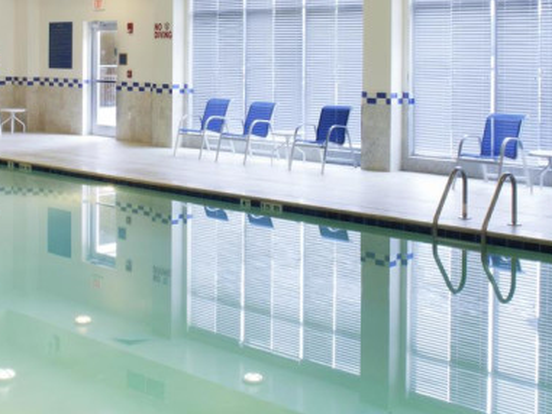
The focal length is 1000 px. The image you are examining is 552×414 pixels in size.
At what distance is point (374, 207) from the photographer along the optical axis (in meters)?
8.53

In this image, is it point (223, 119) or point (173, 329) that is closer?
point (173, 329)

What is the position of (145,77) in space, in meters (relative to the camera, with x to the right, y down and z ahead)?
(-1.80, -1.79, 13.78)

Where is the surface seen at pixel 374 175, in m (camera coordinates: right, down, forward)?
(1.05, -0.33, 10.87)

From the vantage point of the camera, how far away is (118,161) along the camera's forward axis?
11551 mm

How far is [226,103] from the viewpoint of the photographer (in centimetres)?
1240

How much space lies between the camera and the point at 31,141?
45.5ft

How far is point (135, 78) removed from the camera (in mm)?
13961

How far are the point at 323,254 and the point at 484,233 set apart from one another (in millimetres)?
1192

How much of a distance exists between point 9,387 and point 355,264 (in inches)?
126

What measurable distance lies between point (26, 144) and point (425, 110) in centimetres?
549

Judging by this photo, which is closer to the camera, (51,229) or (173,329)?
(173,329)

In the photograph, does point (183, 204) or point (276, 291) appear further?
point (183, 204)

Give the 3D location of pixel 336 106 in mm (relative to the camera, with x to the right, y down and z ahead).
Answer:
(669, -1119, 11282)

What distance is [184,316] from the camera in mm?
5703

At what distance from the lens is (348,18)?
1172 cm

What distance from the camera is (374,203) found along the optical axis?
879 centimetres

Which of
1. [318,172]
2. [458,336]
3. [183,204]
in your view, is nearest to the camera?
[458,336]

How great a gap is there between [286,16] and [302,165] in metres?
1.90

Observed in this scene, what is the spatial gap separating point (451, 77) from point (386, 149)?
40.6 inches

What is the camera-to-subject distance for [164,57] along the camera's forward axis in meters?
13.4

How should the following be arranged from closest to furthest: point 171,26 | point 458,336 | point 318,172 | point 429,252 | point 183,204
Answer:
point 458,336 < point 429,252 < point 183,204 < point 318,172 < point 171,26

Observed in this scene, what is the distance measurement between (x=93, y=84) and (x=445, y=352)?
35.5ft
